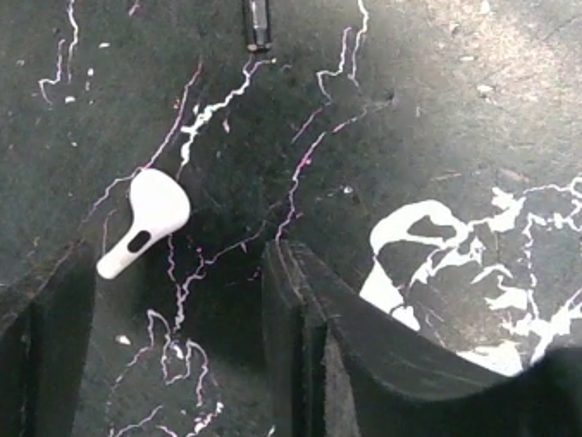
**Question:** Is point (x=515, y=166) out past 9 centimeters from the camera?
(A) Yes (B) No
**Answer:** (A)

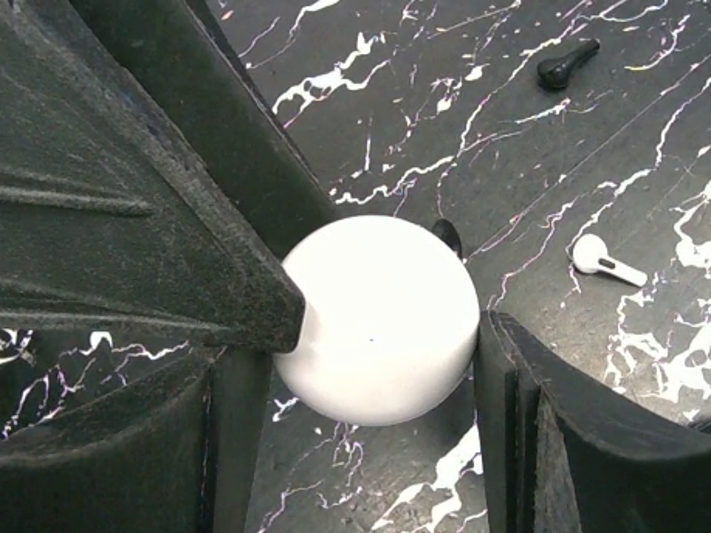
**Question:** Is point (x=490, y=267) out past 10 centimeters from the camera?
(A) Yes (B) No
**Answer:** (A)

